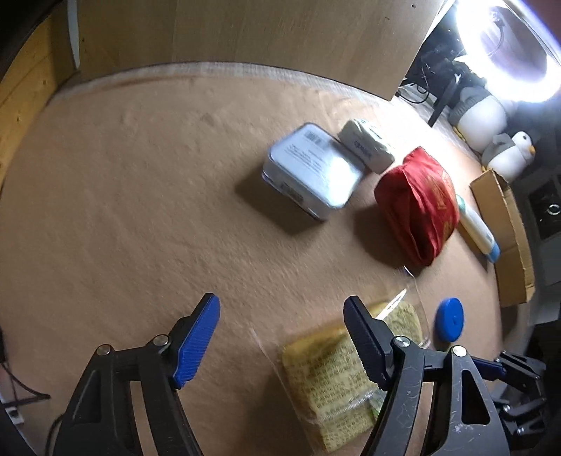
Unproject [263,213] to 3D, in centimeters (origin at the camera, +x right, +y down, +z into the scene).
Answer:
(-1.4, -2.0, 16.7)

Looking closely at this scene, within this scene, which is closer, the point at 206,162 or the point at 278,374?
the point at 278,374

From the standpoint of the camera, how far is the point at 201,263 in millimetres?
143

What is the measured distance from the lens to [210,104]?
0.196 metres

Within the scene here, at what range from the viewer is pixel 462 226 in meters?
0.246

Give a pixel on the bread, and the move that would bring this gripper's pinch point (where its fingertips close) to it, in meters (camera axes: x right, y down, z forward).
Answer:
(336,371), offset (0.035, 0.048, -0.016)

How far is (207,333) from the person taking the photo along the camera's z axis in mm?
95

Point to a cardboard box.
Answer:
[505,231]

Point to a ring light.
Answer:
[508, 46]

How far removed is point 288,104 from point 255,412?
305 millimetres

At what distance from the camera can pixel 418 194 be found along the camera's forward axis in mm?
161

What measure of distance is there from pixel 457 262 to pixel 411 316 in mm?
148

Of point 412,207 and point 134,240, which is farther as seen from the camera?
point 412,207

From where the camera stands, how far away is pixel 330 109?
0.792ft

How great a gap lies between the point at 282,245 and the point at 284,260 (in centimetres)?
1.2

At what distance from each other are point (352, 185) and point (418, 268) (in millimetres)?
115

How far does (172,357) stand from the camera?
0.065m

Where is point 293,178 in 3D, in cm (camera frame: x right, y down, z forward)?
(1.0, -4.5, 15.6)

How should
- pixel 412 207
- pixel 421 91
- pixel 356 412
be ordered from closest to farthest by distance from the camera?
1. pixel 356 412
2. pixel 412 207
3. pixel 421 91

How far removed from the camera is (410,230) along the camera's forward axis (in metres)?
0.171

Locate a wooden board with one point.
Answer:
(245,31)
